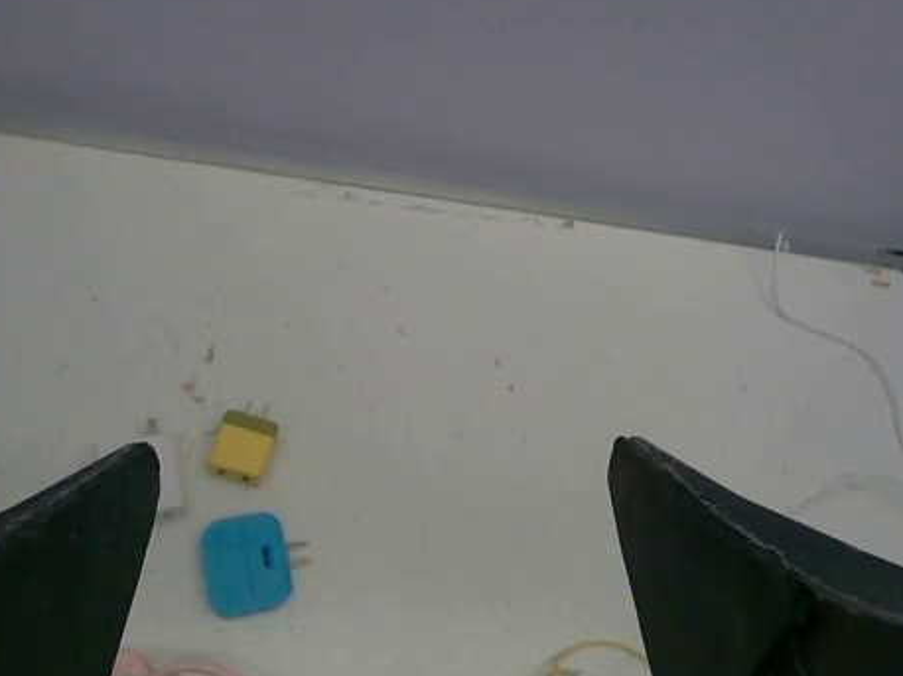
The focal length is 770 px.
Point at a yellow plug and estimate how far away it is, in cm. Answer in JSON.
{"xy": [247, 436], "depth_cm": 55.7}
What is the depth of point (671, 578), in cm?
11.4
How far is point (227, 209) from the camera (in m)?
0.689
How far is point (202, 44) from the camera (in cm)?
64.2
